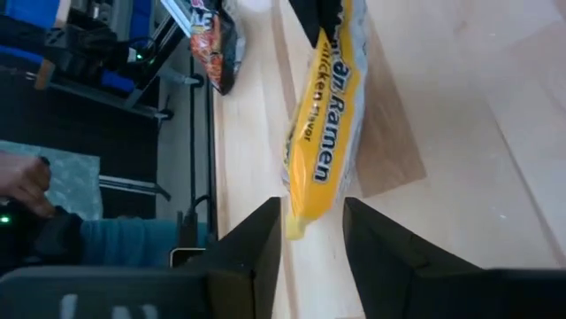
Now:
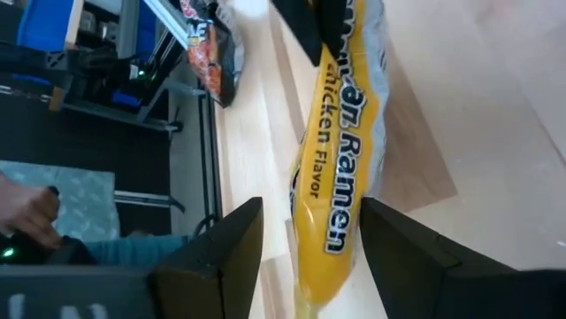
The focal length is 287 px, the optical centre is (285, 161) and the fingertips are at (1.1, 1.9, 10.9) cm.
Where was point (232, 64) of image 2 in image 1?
[233, 54]
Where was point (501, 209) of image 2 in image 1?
[460, 190]
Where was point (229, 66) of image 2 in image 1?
[230, 55]
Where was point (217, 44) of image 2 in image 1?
[220, 34]
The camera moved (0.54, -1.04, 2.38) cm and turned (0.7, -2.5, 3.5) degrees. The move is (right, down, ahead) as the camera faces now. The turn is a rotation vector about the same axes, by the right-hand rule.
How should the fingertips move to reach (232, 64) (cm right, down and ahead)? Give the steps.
In image 1: (233, 54)
Lens distortion: small
Without the rotation = (233, 54) rotated by (-0.7, 2.5, -3.5) degrees = (240, 62)
Disparity in x = 240 - 232 = 8 px, too small to triangulate
Depth by eye ~ 33.1 cm
Right of the camera = (x - centre x) * depth / focal length = (232 - 285) * 33.1 / 287 = -6.1 cm
Down from the camera = (y - centre y) * depth / focal length = (64 - 161) * 33.1 / 287 = -11.2 cm
From the fingertips = (right, down, depth) - fingertips = (-6.1, -11.2, 33.1) - (1.1, 1.9, 10.9) = (-7.2, -13.1, 22.2) cm
If I closed now, would that point be between the fingertips? no
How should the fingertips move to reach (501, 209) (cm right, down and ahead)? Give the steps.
In image 1: (460, 190)
Lens distortion: small
Without the rotation = (460, 190) rotated by (-0.7, 2.5, -3.5) degrees = (479, 183)
Disparity in y = 183 - 209 = -26 px
Pixels from centre = 183 - 161 = 22 px
Depth = (focal length * move down - pixels from centre * move ahead) / disparity = (287 * (-1.04) - 22 * 2.38) / (-26) = (-298.48 - 52.36) / (-26) = -350.84 / (-26) = 13.5 cm
Right of the camera = (x - centre x) * depth / focal length = (501 - 285) * 13.5 / 287 = 10.2 cm
Down from the camera = (y - centre y) * depth / focal length = (209 - 161) * 13.5 / 287 = 2.3 cm
From the fingertips = (right, down, depth) - fingertips = (10.2, 2.3, 13.5) - (1.1, 1.9, 10.9) = (9.1, 0.4, 2.6) cm
If I closed now, would that point be between the fingertips? no
